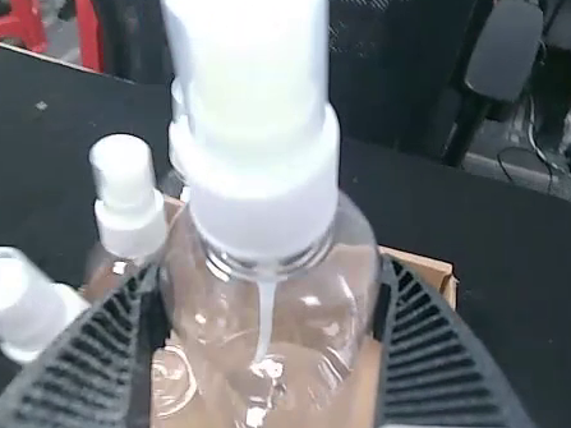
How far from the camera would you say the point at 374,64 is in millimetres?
580

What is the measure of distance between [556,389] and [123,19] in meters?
0.518

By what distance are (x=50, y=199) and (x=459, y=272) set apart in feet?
0.806

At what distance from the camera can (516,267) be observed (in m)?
0.332

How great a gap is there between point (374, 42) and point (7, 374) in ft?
1.429

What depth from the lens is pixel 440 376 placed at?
0.316 feet

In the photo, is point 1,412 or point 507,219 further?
point 507,219

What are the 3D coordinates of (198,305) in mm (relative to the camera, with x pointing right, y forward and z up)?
(-17, 113, -18)

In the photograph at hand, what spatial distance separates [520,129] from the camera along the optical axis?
1.543 m

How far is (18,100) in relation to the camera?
1.378 ft

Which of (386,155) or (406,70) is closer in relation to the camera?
(386,155)

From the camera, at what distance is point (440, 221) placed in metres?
0.353

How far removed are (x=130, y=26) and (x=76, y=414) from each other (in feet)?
1.905

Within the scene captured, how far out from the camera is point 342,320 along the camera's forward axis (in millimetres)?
115

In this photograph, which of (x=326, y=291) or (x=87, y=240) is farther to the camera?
(x=87, y=240)

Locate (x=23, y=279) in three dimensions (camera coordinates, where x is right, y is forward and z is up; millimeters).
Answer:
(-63, 138, -16)

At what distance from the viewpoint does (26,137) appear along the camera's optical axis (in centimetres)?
39.2
